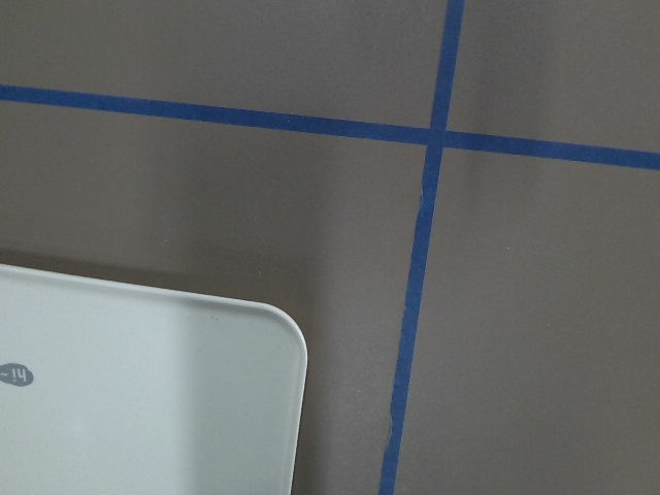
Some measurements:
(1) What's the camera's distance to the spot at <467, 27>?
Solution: 11.2 in
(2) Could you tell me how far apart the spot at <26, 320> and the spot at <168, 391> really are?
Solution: 4.3 in
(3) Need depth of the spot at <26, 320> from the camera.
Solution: 12.8 in
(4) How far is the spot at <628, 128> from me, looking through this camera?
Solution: 11.2 in
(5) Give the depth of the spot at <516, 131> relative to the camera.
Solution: 11.4 in
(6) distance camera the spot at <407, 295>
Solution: 12.1 in
